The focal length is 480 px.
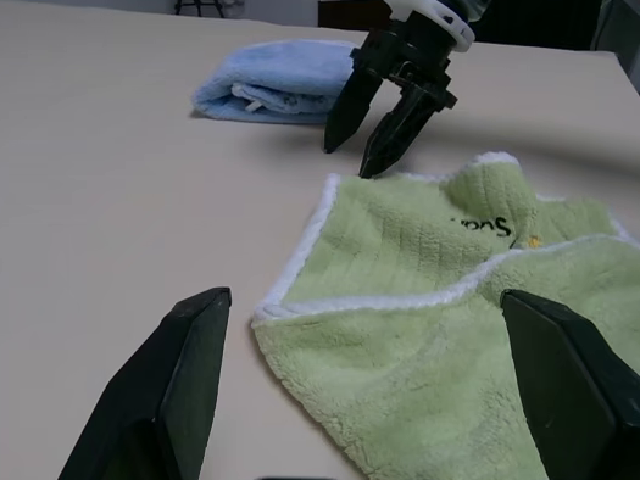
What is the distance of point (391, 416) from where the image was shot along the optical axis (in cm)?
17.7

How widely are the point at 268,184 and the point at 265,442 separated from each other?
20.0 centimetres

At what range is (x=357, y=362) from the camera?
0.202 meters

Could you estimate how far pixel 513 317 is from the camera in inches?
4.39

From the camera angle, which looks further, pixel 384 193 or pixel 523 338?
pixel 384 193

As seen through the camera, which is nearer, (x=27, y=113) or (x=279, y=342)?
(x=279, y=342)

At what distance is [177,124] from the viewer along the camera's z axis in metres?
0.429

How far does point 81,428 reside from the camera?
0.612 ft

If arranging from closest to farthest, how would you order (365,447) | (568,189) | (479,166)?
(365,447)
(479,166)
(568,189)

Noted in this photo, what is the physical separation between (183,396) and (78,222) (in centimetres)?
25.7

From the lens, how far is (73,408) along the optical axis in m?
0.194

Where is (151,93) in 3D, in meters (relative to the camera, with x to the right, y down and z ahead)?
(-0.171, -0.149, 0.492)

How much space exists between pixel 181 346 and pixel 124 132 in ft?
1.221

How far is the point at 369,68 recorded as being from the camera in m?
0.335

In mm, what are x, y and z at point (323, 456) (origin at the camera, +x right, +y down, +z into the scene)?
(1, 81, 175)

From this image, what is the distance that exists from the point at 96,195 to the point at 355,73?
0.201m

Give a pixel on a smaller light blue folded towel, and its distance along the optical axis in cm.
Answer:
(278, 76), 42.3 cm

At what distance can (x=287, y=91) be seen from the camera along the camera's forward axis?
1.405 ft
